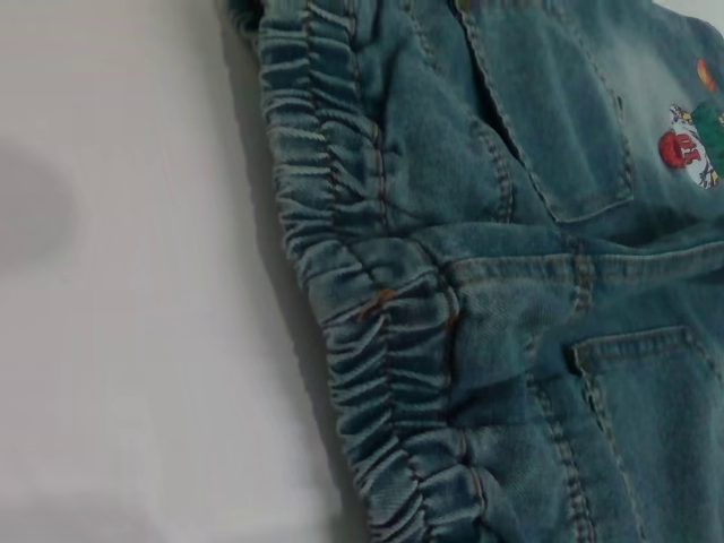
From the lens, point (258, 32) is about 9.0 inches away.
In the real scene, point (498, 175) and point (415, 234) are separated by 2.3 inches, point to point.
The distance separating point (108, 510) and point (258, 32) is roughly 6.0 inches.
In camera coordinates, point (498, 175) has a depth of 10.6 inches.
